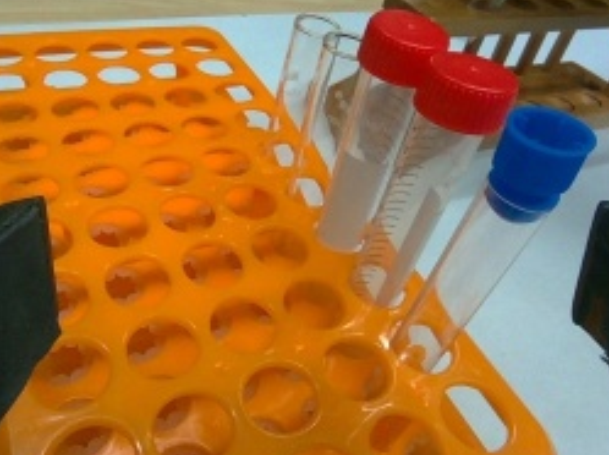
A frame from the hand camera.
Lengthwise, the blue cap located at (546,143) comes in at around 2 cm.
